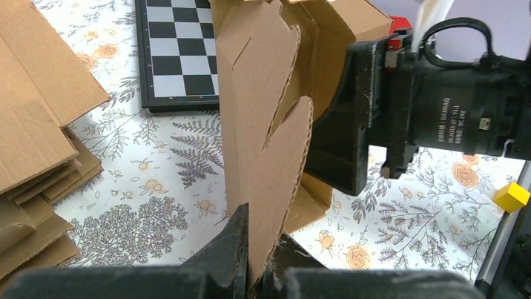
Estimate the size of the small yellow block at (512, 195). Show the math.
Actual size ~ 3.7 cm
Endpoints: (503, 209), (520, 185)
Size in pixels = sqrt((520 - 503)**2 + (209 - 185)**2) = 29 px
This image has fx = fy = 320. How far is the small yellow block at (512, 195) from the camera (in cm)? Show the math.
Distance from the camera = focal length * actual size / size in pixels = 320 * 3.7 / 29 = 40.8 cm
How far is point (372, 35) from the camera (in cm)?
50.0
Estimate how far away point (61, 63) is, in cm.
30.2
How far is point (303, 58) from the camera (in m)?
0.233
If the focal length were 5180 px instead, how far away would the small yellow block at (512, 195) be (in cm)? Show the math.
Distance from the camera = focal length * actual size / size in pixels = 5180 * 3.7 / 29 = 660.9 cm
